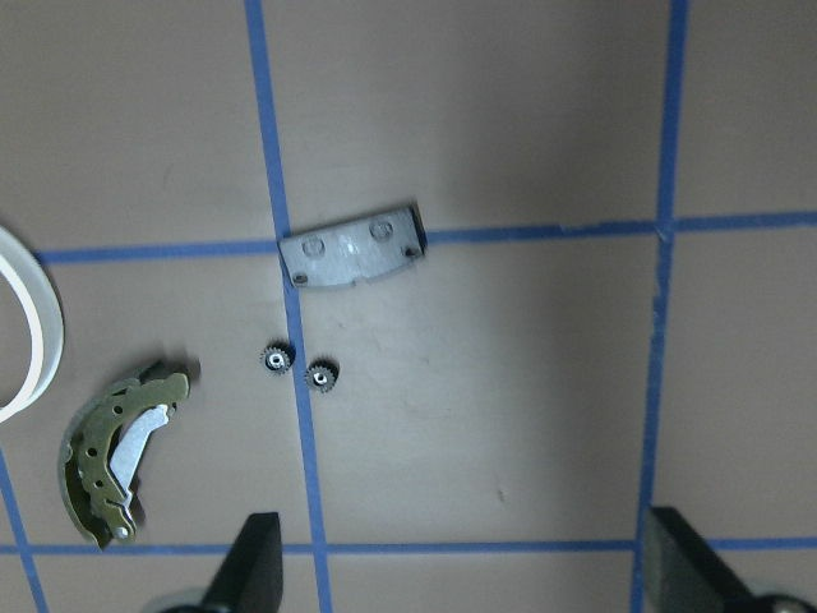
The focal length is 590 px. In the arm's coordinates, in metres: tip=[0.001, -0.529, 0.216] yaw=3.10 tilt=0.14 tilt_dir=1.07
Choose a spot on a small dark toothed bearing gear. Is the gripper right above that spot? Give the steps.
Small dark toothed bearing gear: at (322, 373)
Spot straight below the gripper: (455, 310)
Offset right in the picture ≈ -0.089 m
Offset up in the picture ≈ -0.042 m
Picture right, in the arm's axes = (cos(yaw), sin(yaw)) = (cos(3.10), sin(3.10)) = (-0.999, 0.042)
Picture up, in the arm's axes = (-sin(yaw), cos(yaw)) = (-0.042, -0.999)
Move = offset right * picture right + offset up * picture up = -0.089 * (-0.999, 0.042) + (-0.042) * (-0.042, -0.999) = (0.091, 0.038) m
Target = tip + move = (0.001, -0.529) + (0.091, 0.038) = (0.092, -0.491) m
Distance to move = sqrt(0.091^2 + 0.038^2) = 0.099 m
Lined up (within 0.02 m)? 0.099 >= 0.02, so no
